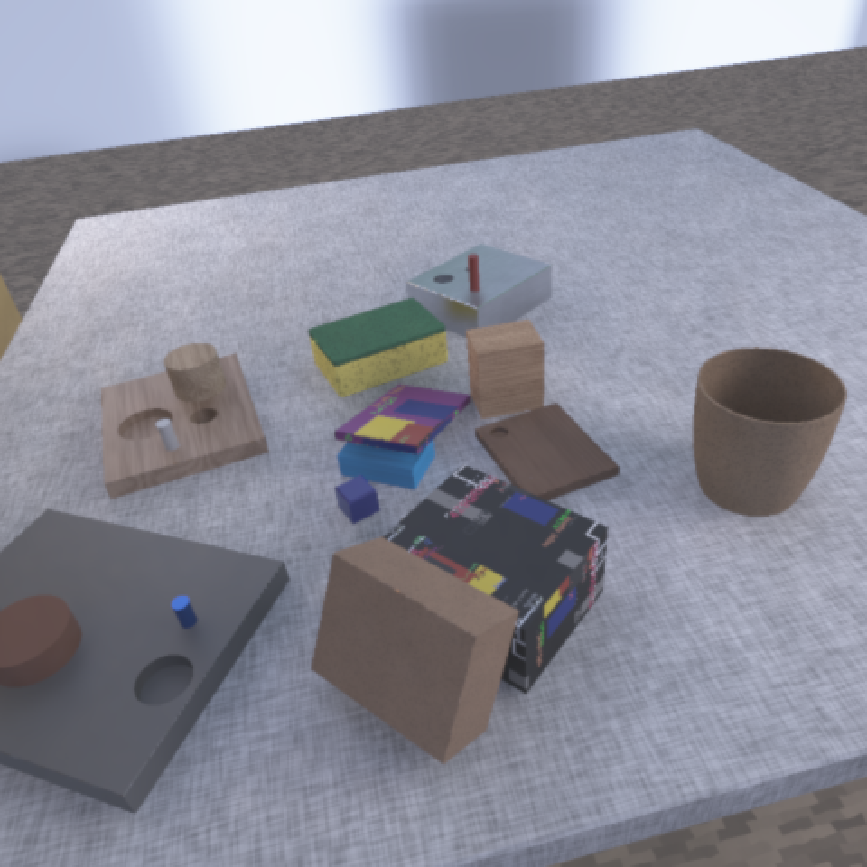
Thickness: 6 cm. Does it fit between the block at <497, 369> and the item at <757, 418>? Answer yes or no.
yes
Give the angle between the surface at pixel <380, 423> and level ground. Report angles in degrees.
approx. 15°
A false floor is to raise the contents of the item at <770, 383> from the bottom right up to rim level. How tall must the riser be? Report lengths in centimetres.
approx. 8 cm
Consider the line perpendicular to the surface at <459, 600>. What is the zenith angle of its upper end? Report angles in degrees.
approx. 27°
